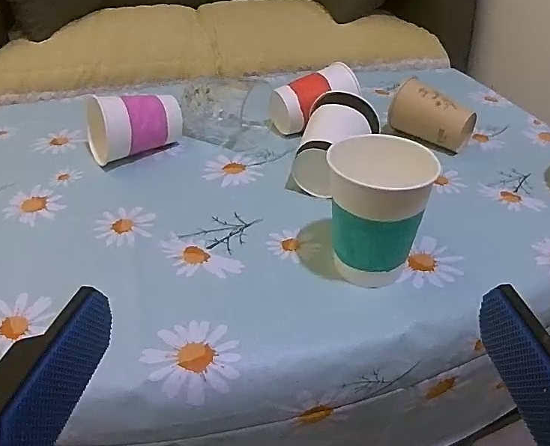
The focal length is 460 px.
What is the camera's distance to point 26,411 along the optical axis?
74mm

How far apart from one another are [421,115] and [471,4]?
74.2 cm

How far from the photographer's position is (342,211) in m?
0.299

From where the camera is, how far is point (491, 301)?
107 mm

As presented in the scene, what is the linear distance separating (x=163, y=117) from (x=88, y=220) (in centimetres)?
14.1

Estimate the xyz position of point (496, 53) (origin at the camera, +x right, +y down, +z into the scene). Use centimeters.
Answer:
(54.8, -40.8, 99.2)

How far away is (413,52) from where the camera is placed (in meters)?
1.018

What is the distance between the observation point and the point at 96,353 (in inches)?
4.25

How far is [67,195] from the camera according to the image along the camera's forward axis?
1.359 feet

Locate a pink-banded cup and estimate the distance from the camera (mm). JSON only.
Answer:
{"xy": [136, 135], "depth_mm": 445}

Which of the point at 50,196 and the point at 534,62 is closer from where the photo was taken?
the point at 50,196

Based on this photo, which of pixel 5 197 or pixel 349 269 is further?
pixel 5 197

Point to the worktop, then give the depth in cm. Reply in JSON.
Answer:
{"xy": [117, 283], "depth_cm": 32.3}

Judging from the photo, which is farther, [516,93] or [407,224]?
[516,93]

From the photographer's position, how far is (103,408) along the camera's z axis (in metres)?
0.253

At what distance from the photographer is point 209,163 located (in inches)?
18.48

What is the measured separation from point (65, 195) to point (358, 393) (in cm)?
31.5

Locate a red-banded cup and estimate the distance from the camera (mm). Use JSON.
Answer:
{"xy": [296, 101], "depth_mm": 490}

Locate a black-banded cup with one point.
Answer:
[330,135]

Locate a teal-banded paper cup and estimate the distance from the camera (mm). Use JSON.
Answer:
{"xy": [379, 220], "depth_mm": 284}

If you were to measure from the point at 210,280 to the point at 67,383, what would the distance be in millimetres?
238

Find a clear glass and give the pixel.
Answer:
(222, 119)

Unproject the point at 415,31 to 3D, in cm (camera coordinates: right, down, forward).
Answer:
(35.9, -48.5, 106.9)
